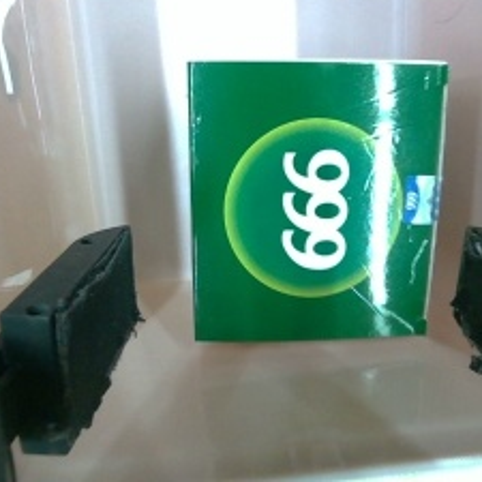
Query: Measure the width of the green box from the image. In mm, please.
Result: roughly 73 mm
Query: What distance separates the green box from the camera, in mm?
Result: roughly 134 mm
